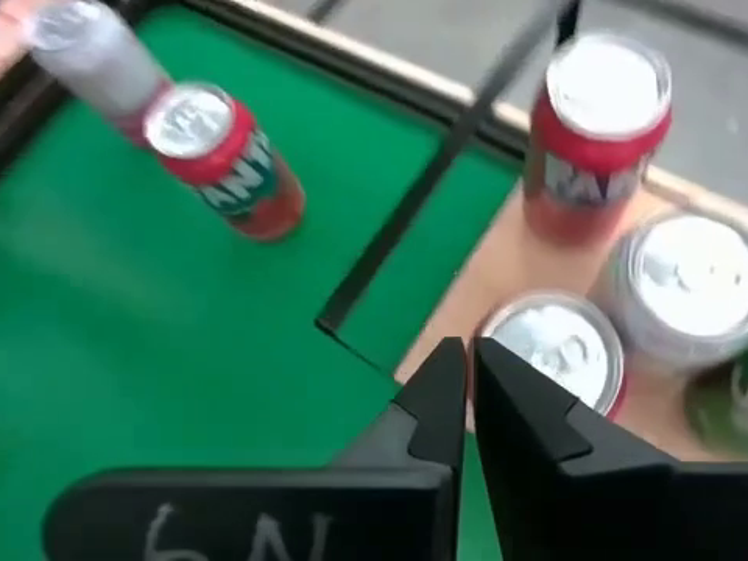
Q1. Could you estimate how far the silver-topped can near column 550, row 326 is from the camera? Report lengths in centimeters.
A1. From the viewpoint of this photo, the silver-topped can near column 550, row 326 is 19.6 centimeters away.

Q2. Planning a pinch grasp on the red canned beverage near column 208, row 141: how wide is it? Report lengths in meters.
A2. To grasp the red canned beverage near column 208, row 141, the gripper must open about 0.057 meters.

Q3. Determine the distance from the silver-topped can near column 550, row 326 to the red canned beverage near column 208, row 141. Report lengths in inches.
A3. Measured in 3D, the distance from the silver-topped can near column 550, row 326 to the red canned beverage near column 208, row 141 is 9.2 inches.

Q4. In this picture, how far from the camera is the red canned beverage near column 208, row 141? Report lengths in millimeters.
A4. Measured from the camera, the red canned beverage near column 208, row 141 is 302 millimeters away.

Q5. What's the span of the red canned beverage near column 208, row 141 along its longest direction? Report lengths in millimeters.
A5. The object referred to as the red canned beverage near column 208, row 141 is roughly 127 millimeters long.

